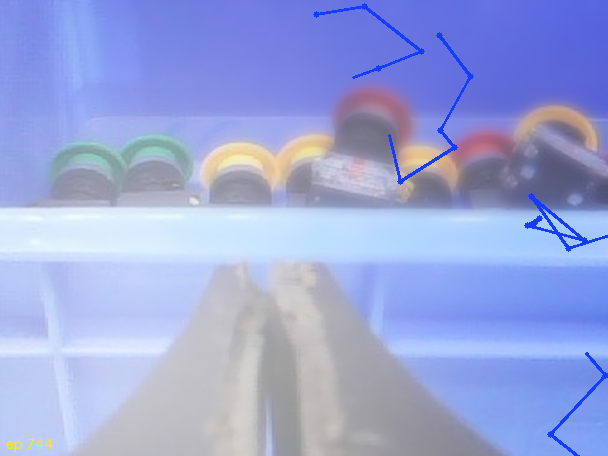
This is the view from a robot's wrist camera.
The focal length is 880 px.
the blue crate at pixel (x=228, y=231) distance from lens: 0.170m
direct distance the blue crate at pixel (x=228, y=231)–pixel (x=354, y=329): 0.079m
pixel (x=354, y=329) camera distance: 0.095m
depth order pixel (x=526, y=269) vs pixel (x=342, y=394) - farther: Pixel (x=526, y=269)
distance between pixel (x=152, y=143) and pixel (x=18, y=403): 0.231m
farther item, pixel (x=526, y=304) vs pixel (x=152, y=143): Pixel (x=152, y=143)
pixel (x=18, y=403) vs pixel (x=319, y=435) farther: Pixel (x=18, y=403)
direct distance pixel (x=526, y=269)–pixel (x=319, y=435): 0.113m
